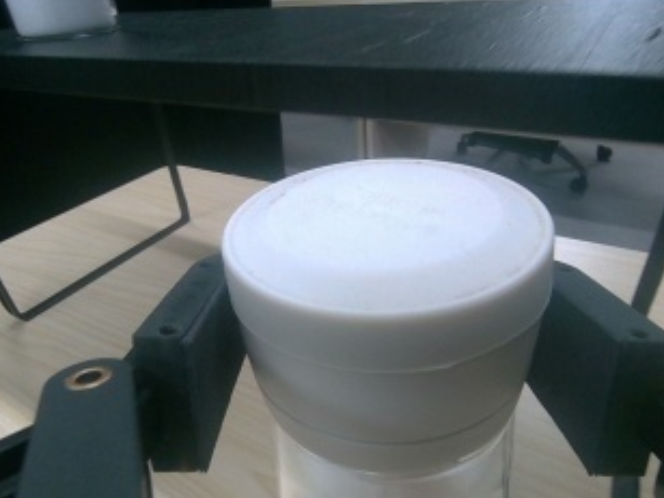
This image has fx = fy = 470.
Operator: Determine the distance from the spot at 102,350 to the spot at 447,296. Use inches. Round it.
Robot: 15
Operator: Distance of the spot at 609,279 from the lens in inches? Round it.
Robot: 16
Operator: What's the straight distance from the spot at 447,404 over to the white lid at 386,251 in inches? Round it.
Robot: 1
Operator: Say how far the spot at 384,298 is from the spot at 240,460. Use inches. Round it.
Robot: 10
Operator: So how far away from us is the spot at 102,350 in this picture in inches? Round it.
Robot: 15
Operator: How far back from the lens is the spot at 48,341 in inches? Round it.
Robot: 15
